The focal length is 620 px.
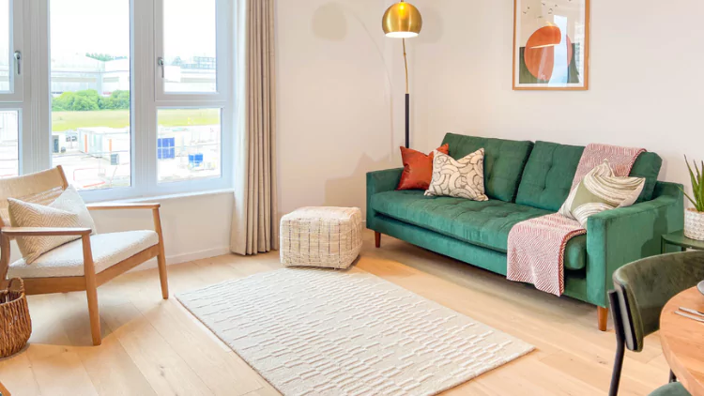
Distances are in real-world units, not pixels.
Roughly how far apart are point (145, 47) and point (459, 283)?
8.51 ft

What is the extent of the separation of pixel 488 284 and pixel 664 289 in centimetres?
212

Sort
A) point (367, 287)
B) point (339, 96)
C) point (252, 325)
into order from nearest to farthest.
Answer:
point (252, 325)
point (367, 287)
point (339, 96)

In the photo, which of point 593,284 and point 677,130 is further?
point 677,130

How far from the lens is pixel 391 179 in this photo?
187 inches

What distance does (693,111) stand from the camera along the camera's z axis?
11.9 ft

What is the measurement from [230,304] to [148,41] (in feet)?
6.19

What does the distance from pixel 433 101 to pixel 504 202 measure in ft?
4.52

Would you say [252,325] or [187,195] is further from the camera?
[187,195]

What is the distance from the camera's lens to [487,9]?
4.78m

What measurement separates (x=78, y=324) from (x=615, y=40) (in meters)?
3.61

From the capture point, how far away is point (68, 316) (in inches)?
133

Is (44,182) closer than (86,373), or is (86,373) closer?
(86,373)

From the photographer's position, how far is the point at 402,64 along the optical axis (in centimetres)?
549

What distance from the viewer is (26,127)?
376 centimetres

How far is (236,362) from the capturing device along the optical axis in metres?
2.85

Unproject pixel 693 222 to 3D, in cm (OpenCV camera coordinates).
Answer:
(183, 13, 334)

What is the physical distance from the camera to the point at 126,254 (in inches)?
129

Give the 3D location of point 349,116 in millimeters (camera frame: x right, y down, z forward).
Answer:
(-20, -681, 5227)

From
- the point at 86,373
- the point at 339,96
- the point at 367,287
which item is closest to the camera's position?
the point at 86,373

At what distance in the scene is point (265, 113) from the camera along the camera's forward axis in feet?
14.9

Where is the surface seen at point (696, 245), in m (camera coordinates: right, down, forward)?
(1.78, 0.24, 3.22)

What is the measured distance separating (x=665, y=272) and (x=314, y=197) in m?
3.46
